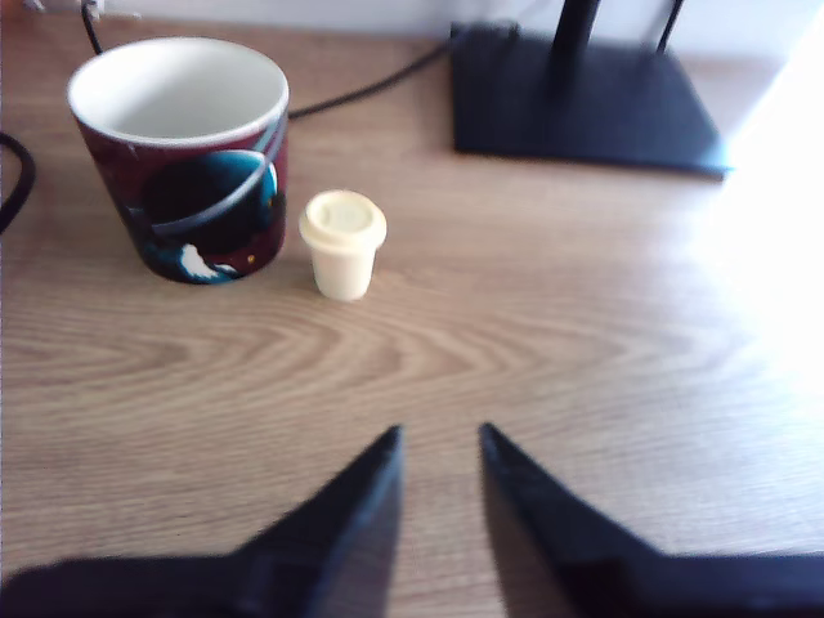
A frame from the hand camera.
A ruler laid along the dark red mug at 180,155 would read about 10.7 cm.
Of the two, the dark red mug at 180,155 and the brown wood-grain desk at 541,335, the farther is the brown wood-grain desk.
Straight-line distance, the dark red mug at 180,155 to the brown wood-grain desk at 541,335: 17.0 cm.
